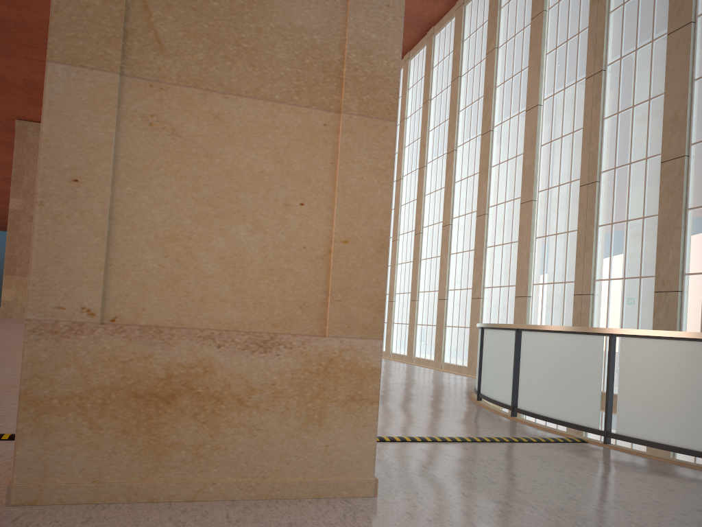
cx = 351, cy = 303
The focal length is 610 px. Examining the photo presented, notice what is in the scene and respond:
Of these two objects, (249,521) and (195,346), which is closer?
(249,521)

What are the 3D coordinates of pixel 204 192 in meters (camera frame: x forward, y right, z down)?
(5.24, -1.26, -0.96)

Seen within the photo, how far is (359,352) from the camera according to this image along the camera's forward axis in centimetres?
562

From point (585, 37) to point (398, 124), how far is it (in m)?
16.8

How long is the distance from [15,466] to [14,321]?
4652 centimetres

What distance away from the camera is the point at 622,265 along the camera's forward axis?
1767cm

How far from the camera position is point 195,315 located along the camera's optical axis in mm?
5210

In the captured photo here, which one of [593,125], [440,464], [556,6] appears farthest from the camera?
[556,6]

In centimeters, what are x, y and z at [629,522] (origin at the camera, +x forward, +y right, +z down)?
(535, 246, 193)

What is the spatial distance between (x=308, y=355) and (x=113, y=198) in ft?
6.95

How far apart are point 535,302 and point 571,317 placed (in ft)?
6.78

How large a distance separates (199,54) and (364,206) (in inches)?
76.3

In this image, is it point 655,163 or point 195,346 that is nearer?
point 195,346

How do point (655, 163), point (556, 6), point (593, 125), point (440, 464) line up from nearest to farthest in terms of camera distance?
point (440, 464) → point (655, 163) → point (593, 125) → point (556, 6)

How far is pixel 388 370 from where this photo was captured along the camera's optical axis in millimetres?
21424

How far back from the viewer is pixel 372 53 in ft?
18.7

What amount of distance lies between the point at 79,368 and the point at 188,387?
2.86ft

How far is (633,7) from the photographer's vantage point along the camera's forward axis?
18.0 metres

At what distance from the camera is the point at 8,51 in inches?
1517

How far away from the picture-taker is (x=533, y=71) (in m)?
22.5

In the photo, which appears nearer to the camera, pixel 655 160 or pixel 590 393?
pixel 590 393

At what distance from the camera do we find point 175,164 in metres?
5.17

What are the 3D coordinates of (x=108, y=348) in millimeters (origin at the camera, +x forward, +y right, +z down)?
(4969, -1985, 368)
